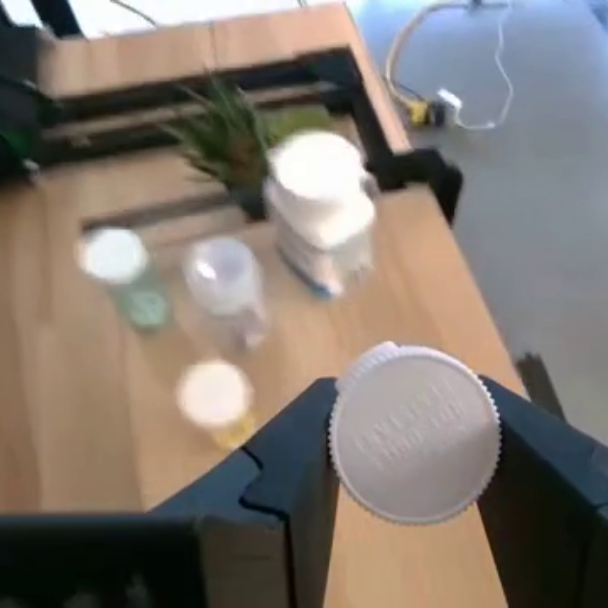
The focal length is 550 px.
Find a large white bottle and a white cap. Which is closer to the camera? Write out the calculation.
Large white bottle: pixel (320, 201), depth: about 24.1 cm
White cap: pixel (416, 429), depth: about 8.3 cm
Depths: 8.3 < 24.1
Closer: white cap
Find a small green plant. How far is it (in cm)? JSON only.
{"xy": [228, 125], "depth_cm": 42.4}
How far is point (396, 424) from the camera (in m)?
0.08
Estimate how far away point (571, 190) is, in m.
1.64
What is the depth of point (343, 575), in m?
0.24
